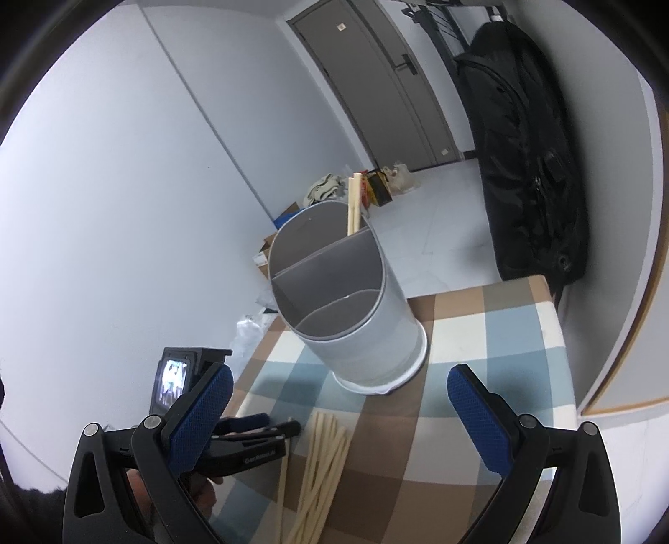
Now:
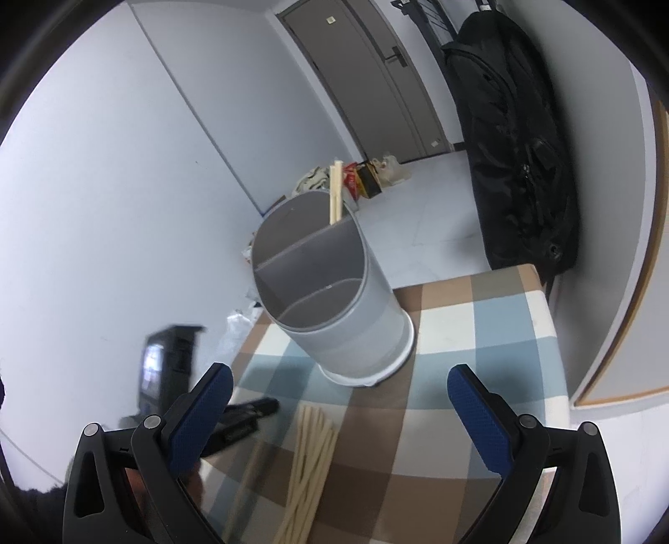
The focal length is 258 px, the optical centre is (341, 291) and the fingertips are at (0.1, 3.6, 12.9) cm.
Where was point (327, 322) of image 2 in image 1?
[344, 332]
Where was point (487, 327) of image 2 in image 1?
[498, 337]
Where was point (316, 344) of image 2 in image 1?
[332, 352]
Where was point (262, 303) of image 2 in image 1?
[279, 311]
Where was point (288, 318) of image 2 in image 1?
[305, 327]
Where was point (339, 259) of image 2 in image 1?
[357, 270]
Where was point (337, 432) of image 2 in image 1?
[350, 439]
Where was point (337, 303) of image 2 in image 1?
[354, 313]
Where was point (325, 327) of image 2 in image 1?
[342, 337]
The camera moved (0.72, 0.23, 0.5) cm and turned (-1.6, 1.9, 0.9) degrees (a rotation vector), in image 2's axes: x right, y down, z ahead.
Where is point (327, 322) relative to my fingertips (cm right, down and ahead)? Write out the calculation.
Match in image 1: (344, 332)
Lens distortion: small
Without the rotation = (344, 332) rotated by (1.6, -1.9, -0.9) degrees = (336, 325)
Parallax in x = 336 − 327 = 9 px, too small to triangulate
Depth ≈ 19.4 cm
Right of the camera = (x − centre x) × depth ÷ focal length = (327 − 341) × 19.4 ÷ 258 = -1.1 cm
Down from the camera = (y − centre y) × depth ÷ focal length = (322 − 291) × 19.4 ÷ 258 = 2.3 cm
From the fingertips = (right, down, depth) − fingertips = (-1.1, 2.3, 19.4) − (0.1, 3.6, 12.9) = (-1.2, -1.3, 6.5) cm
Between the fingers? no
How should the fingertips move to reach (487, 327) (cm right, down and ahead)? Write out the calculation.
Match in image 1: (498, 337)
Lens distortion: too large to triangulate
Depth ≈ 23.0 cm
Right of the camera ≈ 14.8 cm
Down from the camera ≈ 3.7 cm
From the fingertips = (right, down, depth) − fingertips = (14.8, 3.7, 23.0) − (0.1, 3.6, 12.9) = (14.7, 0.1, 10.1) cm
Between the fingers? no
